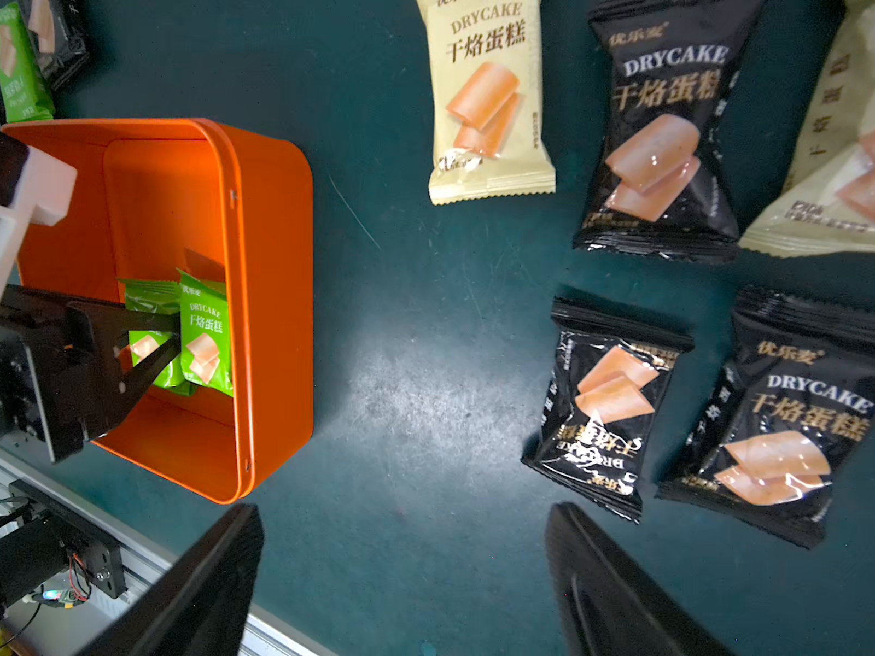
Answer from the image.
1. I'm trying to aim at the black cookie packet @ (x=615, y=356) — tell me the sideways and up/down shift. Report lengths in mm. Spell it out.
Right eighty-seven millimetres and up eight millimetres.
2. Give the up/down error between the gripper's forward axis and the orange storage box @ (x=192, y=192), measured in the wrist camera view. Report lengths in mm. Spell it out.
Up fifty millimetres.
3. Quick one: lateral offset from the jaws to the orange storage box @ (x=192, y=192)? Report lengths in mm. Spell it out.
Left one hundred thirty-nine millimetres.
4. What is the vertical displacement of the pale yellow packet @ (x=484, y=39) from the gripper axis in the gripper frame? Report lengths in mm. Spell it out.
Up one hundred seventeen millimetres.
5. gripper has to go left to reach the pale yellow packet @ (x=484, y=39)? (yes/no)
No.
6. How far should I advance the hand so its fingertips are level with the orange storage box @ (x=192, y=192)? Report lengths in mm. Spell it out.
One hundred ninety-four millimetres.
7. Approach-axis distance from fingertips to the pale yellow packet @ (x=484, y=39), please. Report lengths in mm. Spell it out.
One hundred eighteen millimetres.
8. How far from the camera would you say the black cookie packet @ (x=615, y=356) is? Report lengths in mm. Spell it out.
One hundred fifty-two millimetres.
